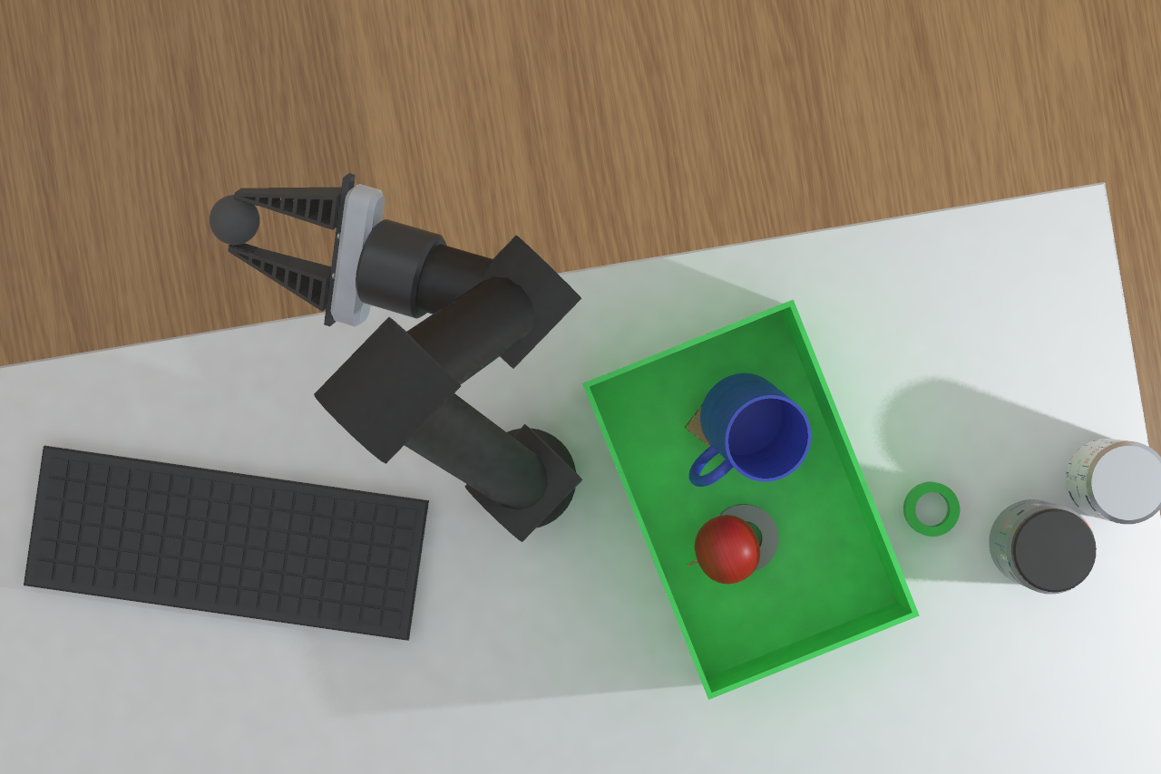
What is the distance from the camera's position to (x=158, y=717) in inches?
98.63

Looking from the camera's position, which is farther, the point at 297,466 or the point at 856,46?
the point at 856,46

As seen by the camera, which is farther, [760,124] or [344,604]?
[760,124]

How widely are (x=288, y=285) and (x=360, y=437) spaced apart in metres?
0.307

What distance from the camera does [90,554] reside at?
2488 millimetres

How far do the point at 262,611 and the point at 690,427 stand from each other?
1.405 ft

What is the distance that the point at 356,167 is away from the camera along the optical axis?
133.57 inches

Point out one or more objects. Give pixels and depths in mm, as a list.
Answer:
- keyboard (226, 543): 2491 mm
- can (1116, 480): 2395 mm

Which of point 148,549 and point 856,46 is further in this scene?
point 856,46

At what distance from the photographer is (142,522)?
248.8 centimetres

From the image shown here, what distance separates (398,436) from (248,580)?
0.648 metres

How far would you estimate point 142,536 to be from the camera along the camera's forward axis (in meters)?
2.491

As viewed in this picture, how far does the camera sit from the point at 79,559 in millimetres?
2488

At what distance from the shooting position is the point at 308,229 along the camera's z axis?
11.132 ft

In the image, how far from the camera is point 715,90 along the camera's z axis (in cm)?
339.3

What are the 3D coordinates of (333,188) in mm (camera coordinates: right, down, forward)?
(-193, -156, 2117)

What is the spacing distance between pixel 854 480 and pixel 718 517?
12.7 cm

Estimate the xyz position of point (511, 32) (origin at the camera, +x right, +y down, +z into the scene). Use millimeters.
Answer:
(-87, -445, 3392)
